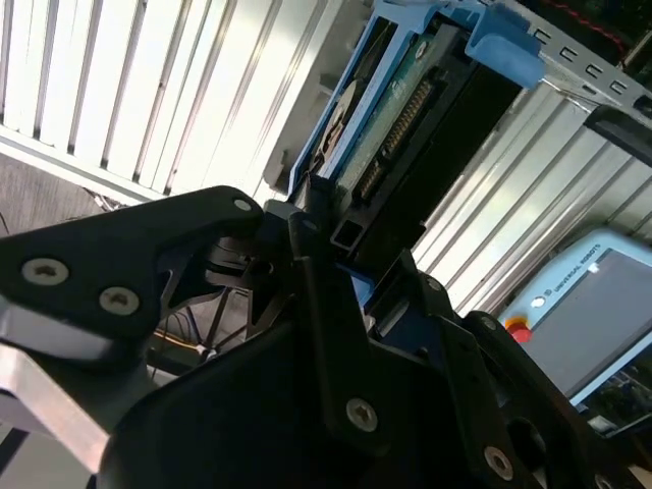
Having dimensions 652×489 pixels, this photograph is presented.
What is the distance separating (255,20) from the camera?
16.00 inches

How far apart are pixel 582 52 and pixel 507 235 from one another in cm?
30.8

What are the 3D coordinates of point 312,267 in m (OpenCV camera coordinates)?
(-0.003, 0.006, 0.095)

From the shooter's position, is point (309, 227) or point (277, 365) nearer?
point (277, 365)

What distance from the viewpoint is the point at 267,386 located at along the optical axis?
0.230 ft

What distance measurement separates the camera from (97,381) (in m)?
0.063

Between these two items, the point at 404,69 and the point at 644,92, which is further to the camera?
the point at 644,92

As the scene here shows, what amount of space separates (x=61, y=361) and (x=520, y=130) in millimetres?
498

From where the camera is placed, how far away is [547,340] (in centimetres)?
58.2

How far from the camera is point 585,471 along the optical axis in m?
0.079

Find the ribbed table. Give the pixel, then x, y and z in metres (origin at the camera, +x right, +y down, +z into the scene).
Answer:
(154, 83), at (-0.186, -0.175, 0.441)

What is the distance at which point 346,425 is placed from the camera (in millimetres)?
62

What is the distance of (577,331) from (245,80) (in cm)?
55.9

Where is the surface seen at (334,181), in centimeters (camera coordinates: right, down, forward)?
(0.4, -2.4, 16.0)

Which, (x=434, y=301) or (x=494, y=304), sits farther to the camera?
(x=494, y=304)

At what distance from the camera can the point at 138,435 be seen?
0.177 feet

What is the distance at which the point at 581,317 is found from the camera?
1.839 feet

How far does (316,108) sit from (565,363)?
528 millimetres
